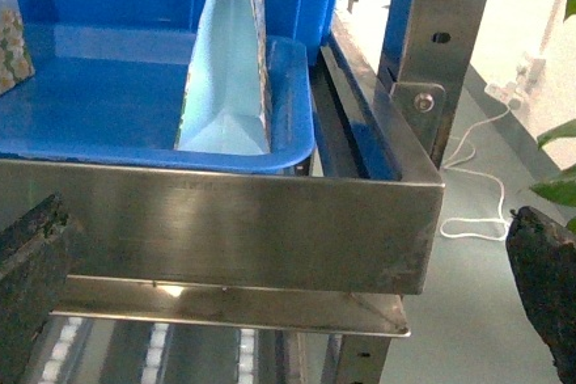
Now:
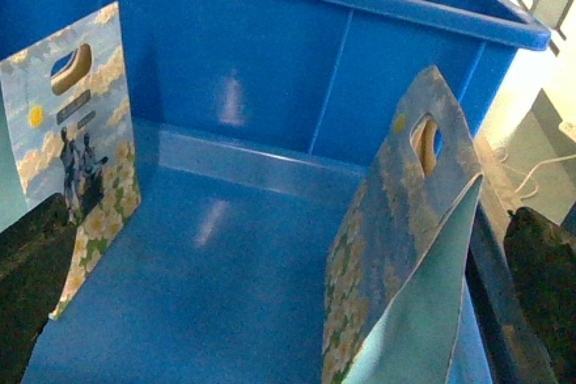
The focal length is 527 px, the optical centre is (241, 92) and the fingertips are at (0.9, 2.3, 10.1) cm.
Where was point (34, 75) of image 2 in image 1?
out of view
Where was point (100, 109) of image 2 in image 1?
out of view
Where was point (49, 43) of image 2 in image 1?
out of view
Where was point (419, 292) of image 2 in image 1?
[227, 16]
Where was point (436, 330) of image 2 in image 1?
[246, 47]
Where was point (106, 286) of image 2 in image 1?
out of view
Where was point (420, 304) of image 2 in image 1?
[230, 25]
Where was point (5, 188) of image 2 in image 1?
out of view
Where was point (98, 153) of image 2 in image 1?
out of view
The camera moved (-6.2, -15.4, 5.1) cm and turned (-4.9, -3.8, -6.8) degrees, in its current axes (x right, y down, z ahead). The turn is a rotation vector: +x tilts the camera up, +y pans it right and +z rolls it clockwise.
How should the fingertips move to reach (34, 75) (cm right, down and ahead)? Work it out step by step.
In image 1: out of view, so can't triangulate
Estimated depth ≈ 25.7 cm
Right of the camera = (x - centre x) × depth / focal length = (34 - 241) × 25.7 / 527 = -10.1 cm
Down from the camera = (y - centre y) × depth / focal length = (75 - 92) × 25.7 / 527 = -0.8 cm
Offset = (right, down, depth) - fingertips = (-10.1, -0.8, 25.7) - (0.9, 2.3, 10.1) = (-11.0, -3.1, 15.6) cm
Would the fingertips close on that exact spot? no
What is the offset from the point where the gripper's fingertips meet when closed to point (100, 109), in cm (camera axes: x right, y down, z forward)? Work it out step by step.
In image 1: out of view, so can't triangulate
Estimated depth ≈ 32.9 cm
Right of the camera = (x - centre x) × depth / focal length = (100 - 241) × 32.9 / 527 = -8.8 cm
Down from the camera = (y - centre y) × depth / focal length = (109 - 92) × 32.9 / 527 = 1.1 cm
Offset = (right, down, depth) - fingertips = (-8.8, 1.1, 32.9) - (0.9, 2.3, 10.1) = (-9.7, -1.2, 22.8) cm
Would the fingertips close on that exact spot? no
